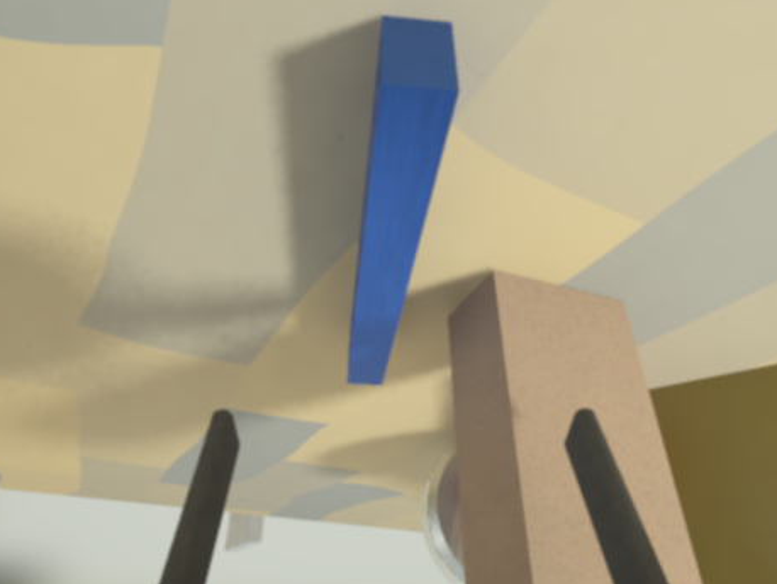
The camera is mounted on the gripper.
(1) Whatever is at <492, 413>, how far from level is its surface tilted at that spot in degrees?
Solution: ~90°
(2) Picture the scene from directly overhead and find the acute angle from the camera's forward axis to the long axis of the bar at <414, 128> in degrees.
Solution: ~6°
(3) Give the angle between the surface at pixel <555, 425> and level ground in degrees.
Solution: ~90°
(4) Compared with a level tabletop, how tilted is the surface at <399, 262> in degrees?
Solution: ~0°
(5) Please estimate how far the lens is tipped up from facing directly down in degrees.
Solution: ~57°
